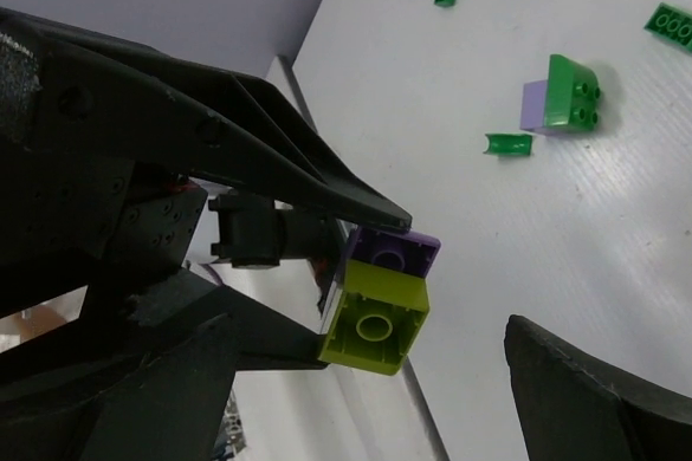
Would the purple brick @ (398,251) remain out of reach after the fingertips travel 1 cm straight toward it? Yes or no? yes
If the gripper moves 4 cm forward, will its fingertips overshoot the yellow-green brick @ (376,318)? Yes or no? yes
